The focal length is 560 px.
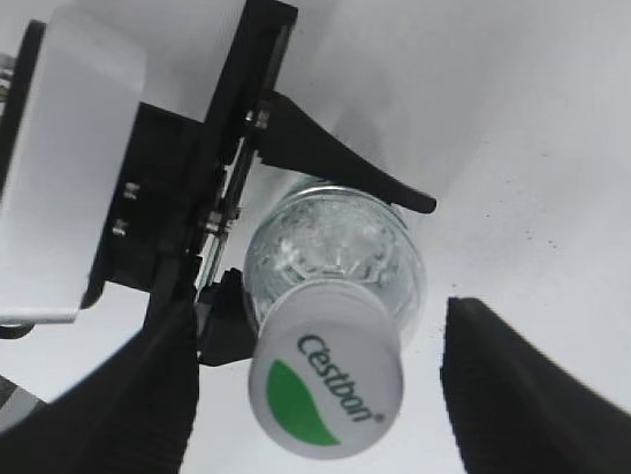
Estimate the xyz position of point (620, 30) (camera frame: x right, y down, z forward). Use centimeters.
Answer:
(13.1, -8.9, 24.1)

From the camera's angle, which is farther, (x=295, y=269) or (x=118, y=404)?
(x=295, y=269)

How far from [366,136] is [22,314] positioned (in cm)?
17.4

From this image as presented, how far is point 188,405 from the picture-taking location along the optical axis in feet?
0.38

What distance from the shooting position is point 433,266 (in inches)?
10.95

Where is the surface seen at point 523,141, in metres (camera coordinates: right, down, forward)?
(0.096, -0.044, 0.258)

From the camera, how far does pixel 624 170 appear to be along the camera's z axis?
255mm

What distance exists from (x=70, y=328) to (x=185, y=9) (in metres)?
0.18

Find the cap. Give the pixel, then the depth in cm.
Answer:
(326, 385), 11.8 cm

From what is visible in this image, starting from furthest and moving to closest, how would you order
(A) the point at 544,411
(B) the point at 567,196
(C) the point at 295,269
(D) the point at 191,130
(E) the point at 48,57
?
(B) the point at 567,196
(D) the point at 191,130
(C) the point at 295,269
(E) the point at 48,57
(A) the point at 544,411

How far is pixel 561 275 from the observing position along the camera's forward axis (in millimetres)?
270

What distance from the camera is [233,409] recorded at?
31.3cm

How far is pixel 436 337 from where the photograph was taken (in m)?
0.29

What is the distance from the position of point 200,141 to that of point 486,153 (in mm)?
138

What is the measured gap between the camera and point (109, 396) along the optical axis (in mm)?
83

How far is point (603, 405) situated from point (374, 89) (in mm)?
205

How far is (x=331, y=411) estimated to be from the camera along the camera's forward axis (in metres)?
0.12

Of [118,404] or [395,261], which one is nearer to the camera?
[118,404]
